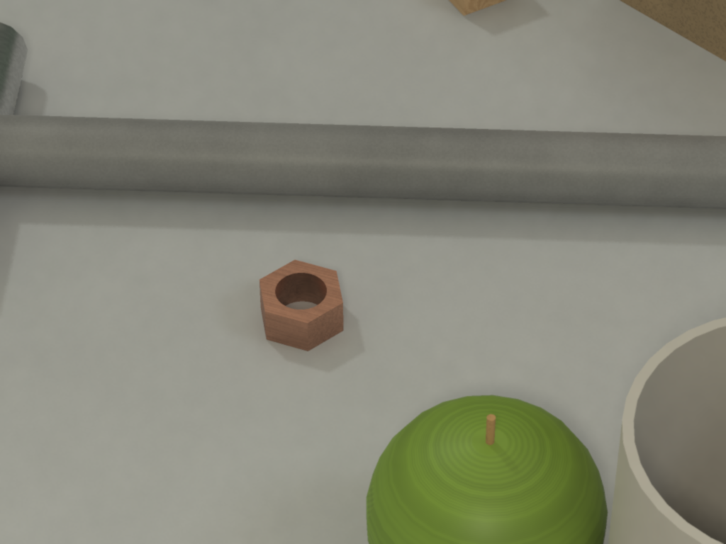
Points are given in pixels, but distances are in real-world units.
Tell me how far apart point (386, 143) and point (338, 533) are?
15.2 cm

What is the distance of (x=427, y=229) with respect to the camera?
2.688 ft

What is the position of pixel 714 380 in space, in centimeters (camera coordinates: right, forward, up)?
(9.7, 66.1, -3.0)

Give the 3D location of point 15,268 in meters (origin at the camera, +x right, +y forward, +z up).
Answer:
(-0.117, 0.806, 0.001)

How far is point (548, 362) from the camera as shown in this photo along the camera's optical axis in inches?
30.51

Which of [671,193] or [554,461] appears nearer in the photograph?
[554,461]

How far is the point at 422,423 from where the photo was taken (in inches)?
26.74

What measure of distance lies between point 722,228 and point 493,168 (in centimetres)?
8.2

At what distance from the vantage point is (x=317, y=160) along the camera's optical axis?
2.665 ft

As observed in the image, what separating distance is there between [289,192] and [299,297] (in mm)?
45

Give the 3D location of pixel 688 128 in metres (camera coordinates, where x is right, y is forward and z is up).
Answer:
(0.117, 0.856, 0.052)

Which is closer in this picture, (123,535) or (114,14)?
(123,535)

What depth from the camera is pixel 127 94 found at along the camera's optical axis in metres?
0.870

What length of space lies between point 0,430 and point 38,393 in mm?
19

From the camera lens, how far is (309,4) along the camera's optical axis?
0.906m

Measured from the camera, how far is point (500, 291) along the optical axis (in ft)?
2.618

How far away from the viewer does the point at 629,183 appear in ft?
2.656

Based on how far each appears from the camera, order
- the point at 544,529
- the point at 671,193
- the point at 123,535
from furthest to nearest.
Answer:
the point at 671,193 → the point at 123,535 → the point at 544,529

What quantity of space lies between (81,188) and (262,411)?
120 mm

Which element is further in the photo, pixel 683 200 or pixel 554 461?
pixel 683 200

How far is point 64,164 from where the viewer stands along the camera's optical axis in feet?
2.678

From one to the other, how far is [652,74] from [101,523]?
0.281 meters

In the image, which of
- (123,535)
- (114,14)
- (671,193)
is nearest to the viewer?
(123,535)
